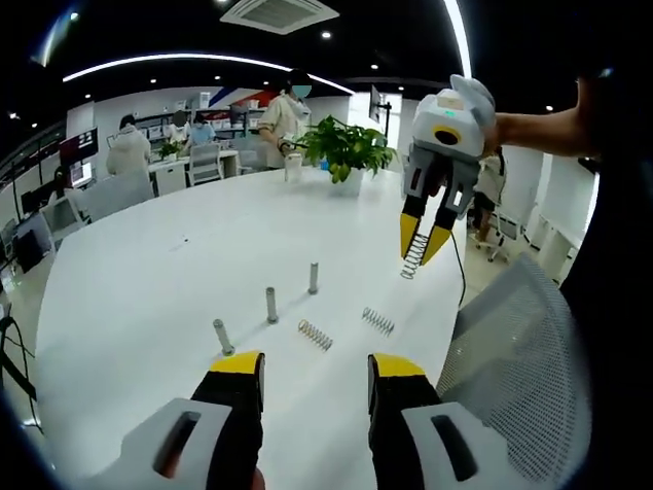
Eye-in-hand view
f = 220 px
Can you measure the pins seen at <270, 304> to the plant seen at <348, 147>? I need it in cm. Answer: 68.7 centimetres.
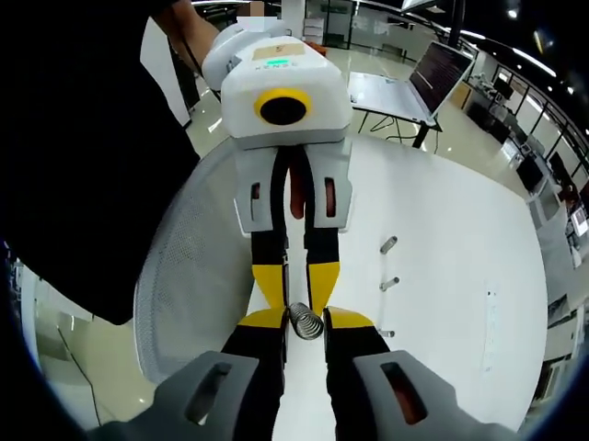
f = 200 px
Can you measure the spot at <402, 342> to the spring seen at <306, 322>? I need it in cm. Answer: 30.1 centimetres.
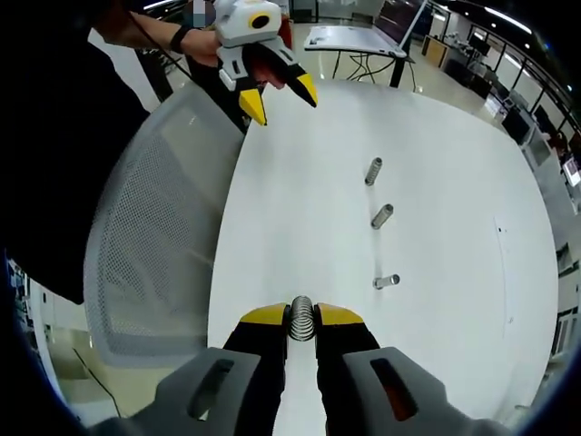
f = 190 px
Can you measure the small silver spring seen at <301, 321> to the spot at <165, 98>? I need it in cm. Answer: 290.6 centimetres.
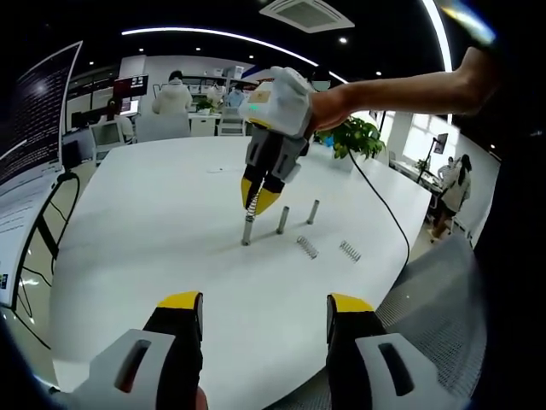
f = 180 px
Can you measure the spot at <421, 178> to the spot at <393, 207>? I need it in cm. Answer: 260.4 centimetres.
